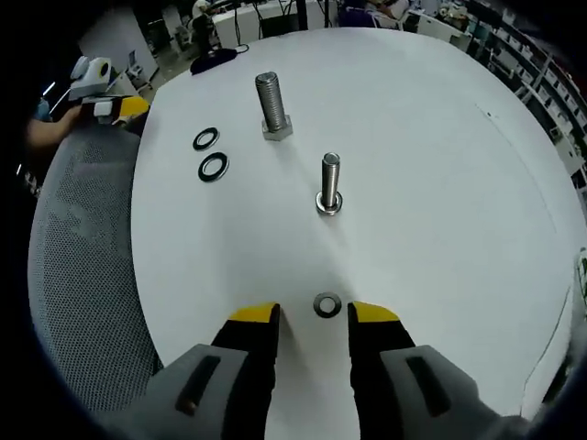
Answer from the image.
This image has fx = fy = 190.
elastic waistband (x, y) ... Elastic waistband not found
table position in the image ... column 440, row 165
